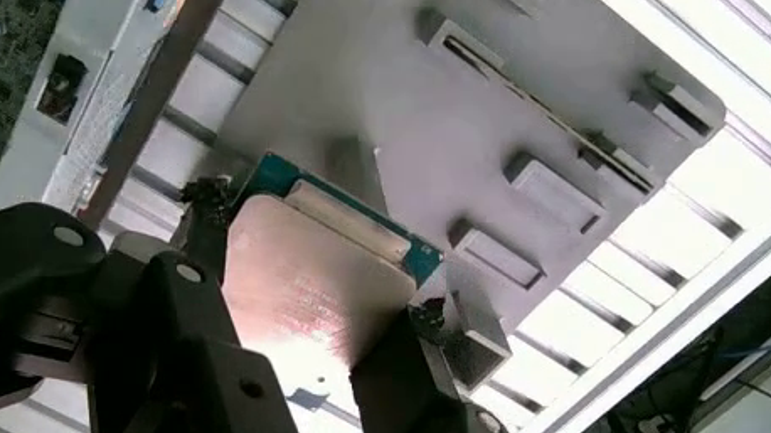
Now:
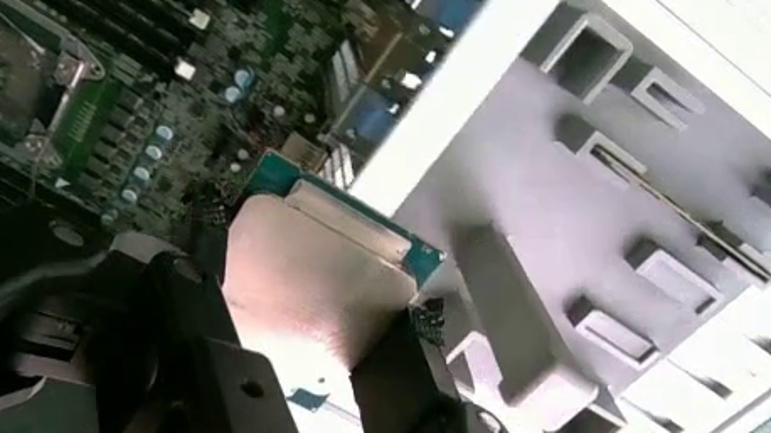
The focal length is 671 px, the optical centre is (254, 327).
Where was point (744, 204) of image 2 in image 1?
[624, 110]
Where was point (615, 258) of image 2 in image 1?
[492, 173]
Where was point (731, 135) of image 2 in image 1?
[602, 31]
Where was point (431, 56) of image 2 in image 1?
out of view
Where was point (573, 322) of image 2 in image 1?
[452, 244]
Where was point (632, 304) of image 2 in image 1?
[515, 224]
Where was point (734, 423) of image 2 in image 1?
[639, 364]
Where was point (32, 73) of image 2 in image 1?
out of view
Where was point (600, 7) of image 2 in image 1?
out of view
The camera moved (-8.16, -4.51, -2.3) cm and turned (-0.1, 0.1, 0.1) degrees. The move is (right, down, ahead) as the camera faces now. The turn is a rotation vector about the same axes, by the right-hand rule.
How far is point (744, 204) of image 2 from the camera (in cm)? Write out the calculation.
Match in image 1: (624, 110)
Lens distortion: too large to triangulate
Depth by eye ≈ 36.7 cm
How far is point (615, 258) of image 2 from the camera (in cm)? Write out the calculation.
Match in image 1: (492, 173)
Lens distortion: small
Corrected for the turn = (492, 173) rotated by (0.1, -0.1, -0.1) degrees = (491, 171)
Shift in x = 491 − 615 = -124 px
Pixels from centre = 491 − 254 = 237 px
Depth = (focal length × move right − pixels from centre × move ahead) / shift = (671 × (-8.16) − 237 × (-2.3)) / (-124) = (-5475.36 − (-545.1)) / (-124) = -4930.26 / (-124) = 39.8 cm
